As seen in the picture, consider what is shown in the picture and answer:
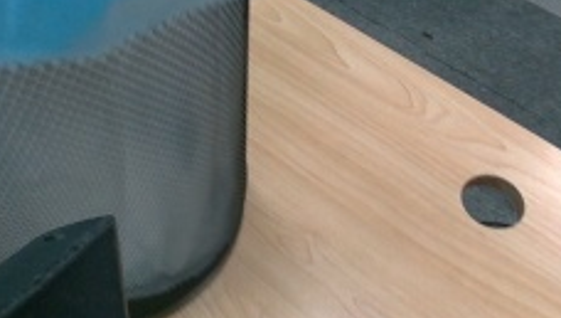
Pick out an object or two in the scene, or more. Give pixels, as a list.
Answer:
- mesh bin [57,156]

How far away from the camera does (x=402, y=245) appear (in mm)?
377

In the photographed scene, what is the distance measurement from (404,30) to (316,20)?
101.4 cm

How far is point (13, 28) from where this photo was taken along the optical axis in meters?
0.128

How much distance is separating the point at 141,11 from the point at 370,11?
1.447 meters

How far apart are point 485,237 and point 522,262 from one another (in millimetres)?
31

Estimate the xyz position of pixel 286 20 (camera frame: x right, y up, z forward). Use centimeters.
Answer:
(0.8, 13.0, 52.4)

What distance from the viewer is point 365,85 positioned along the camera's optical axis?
0.475 metres

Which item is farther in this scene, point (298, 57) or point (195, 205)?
point (298, 57)

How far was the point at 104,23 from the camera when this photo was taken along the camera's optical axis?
138 mm

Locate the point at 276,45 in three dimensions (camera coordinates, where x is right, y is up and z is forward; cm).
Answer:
(-0.2, 10.3, 50.4)

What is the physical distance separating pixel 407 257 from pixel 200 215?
0.154 m

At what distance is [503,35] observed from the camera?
145.5 cm

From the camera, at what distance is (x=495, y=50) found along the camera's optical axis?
141.8 cm

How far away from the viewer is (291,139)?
1.433 ft

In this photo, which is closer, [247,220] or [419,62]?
[247,220]

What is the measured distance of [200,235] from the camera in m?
0.323
